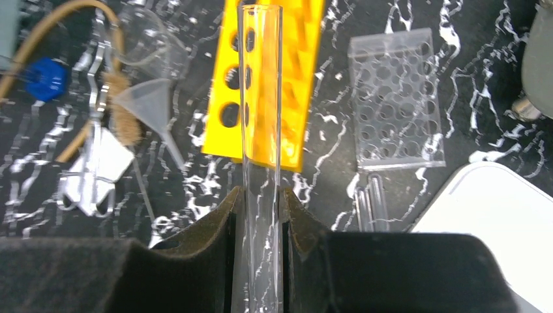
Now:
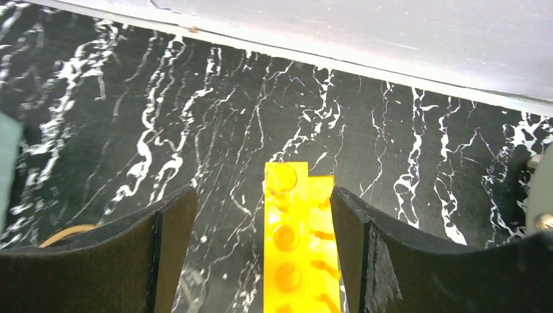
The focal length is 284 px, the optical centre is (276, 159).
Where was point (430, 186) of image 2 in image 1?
out of view
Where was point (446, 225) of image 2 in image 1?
[442, 24]
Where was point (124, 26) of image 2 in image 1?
out of view
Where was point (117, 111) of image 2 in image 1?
out of view
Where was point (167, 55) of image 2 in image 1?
out of view
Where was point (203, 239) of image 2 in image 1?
[192, 20]
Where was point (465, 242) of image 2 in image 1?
[458, 44]
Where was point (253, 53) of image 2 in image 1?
out of view
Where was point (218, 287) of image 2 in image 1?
[200, 63]
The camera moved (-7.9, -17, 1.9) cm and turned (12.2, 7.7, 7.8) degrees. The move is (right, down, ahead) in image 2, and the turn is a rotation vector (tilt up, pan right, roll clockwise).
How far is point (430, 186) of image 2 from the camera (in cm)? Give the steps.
Same point in image 1: out of view, so can't triangulate
Estimated depth ≈ 33.5 cm
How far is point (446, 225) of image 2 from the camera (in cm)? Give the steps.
Same point in image 1: (442, 24)
Lens distortion: small
With the camera's turn undone = (442, 24) rotated by (-12.2, -7.7, -7.8) degrees = (371, 82)
Disparity in y = 82 - 225 = -143 px
Pixels from centre = 82 - 159 = -77 px
Depth = (focal length × move down - pixels from centre × move ahead) / disparity = (284 × (-17) - (-77) × 1.9) / (-143) = (-4828 - (-146.3)) / (-143) = -4681.7 / (-143) = 32.7 cm
